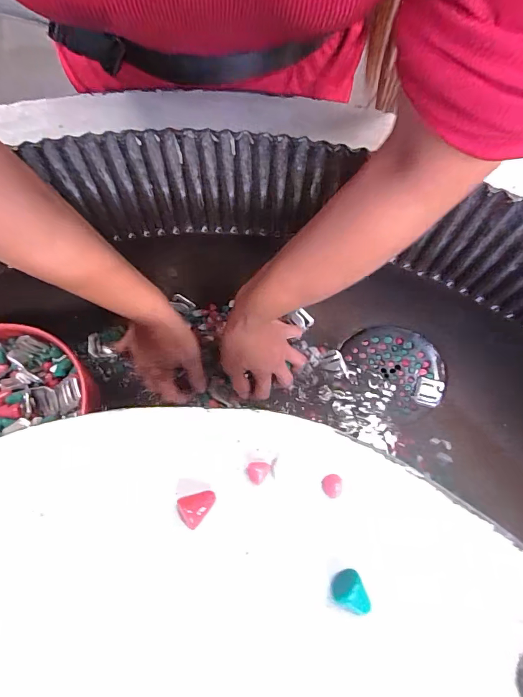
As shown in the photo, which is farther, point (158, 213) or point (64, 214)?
point (158, 213)

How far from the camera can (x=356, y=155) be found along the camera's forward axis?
288mm

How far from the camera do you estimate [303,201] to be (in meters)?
0.342

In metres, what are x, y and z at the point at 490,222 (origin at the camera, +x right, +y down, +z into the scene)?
(0.174, -0.096, 0.292)

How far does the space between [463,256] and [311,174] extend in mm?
149

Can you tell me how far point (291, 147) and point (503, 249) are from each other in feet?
0.612

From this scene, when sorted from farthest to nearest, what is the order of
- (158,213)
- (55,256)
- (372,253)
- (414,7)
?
1. (158,213)
2. (55,256)
3. (372,253)
4. (414,7)

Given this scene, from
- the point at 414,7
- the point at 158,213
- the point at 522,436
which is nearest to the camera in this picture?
the point at 414,7

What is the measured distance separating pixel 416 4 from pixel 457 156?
6.1cm

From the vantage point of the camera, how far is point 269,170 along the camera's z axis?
1.043 ft

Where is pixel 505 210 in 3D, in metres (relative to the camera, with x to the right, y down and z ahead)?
(0.175, -0.100, 0.277)

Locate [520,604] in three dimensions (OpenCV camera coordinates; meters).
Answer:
(0.109, 0.108, 0.162)

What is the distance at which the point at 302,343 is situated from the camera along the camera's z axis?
49.3 cm

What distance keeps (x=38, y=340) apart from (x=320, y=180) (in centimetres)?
31.6

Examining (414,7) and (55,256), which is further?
(55,256)

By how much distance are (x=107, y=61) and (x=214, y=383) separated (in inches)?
12.26

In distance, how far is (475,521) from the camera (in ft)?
0.563

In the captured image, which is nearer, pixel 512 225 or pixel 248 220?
pixel 512 225

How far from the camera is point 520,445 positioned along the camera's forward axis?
0.437 meters

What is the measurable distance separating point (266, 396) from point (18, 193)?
12.13 inches

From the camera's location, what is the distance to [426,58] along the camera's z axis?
0.501 ft

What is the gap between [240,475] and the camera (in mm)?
178

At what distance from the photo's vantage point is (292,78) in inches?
13.11
